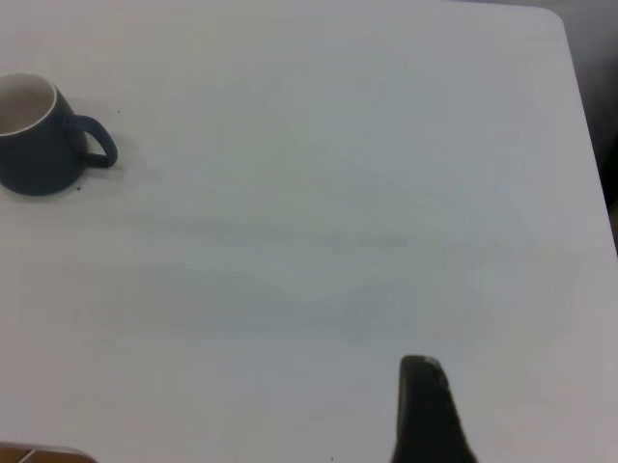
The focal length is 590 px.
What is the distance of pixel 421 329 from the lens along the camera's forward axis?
1.672 ft

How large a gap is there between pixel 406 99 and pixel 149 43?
30.9 centimetres

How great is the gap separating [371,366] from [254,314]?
0.110m

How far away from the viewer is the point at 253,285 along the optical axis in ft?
1.744

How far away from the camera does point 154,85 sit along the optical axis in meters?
0.664

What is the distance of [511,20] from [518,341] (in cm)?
42.5

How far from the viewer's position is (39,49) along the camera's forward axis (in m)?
0.693

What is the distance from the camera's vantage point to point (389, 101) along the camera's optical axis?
653 millimetres

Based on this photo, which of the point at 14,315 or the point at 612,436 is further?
the point at 14,315

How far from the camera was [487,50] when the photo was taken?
0.697 meters

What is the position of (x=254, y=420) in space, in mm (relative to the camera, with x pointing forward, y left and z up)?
(467, 39, -146)

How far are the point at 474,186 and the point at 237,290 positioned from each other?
0.851 ft

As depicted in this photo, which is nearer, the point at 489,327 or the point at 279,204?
the point at 489,327

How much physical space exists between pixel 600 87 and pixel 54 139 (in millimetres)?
812

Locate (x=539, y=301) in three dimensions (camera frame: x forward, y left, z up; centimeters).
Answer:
(52.4, -20.9, -5.8)

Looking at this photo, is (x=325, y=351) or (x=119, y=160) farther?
(x=119, y=160)

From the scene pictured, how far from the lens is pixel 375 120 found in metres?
0.639

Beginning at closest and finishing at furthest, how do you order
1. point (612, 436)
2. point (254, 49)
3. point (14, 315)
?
1. point (612, 436)
2. point (14, 315)
3. point (254, 49)

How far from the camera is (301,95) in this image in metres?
0.657

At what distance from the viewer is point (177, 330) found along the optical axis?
0.508 meters

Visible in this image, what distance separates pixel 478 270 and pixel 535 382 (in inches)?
4.27

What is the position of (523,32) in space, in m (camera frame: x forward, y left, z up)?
(0.715, -0.265, 0.247)

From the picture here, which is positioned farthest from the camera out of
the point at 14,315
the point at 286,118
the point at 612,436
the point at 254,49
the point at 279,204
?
the point at 254,49
